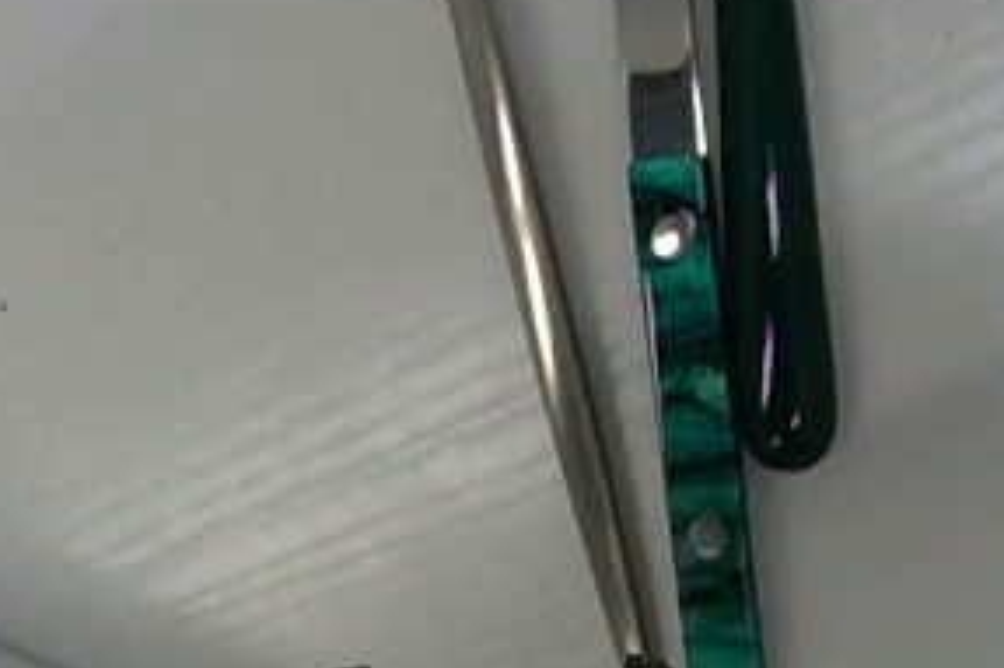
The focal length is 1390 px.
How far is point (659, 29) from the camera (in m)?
0.211
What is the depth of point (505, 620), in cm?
23.6
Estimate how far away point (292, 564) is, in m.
0.244
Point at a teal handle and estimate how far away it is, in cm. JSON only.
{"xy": [774, 271], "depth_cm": 20.6}
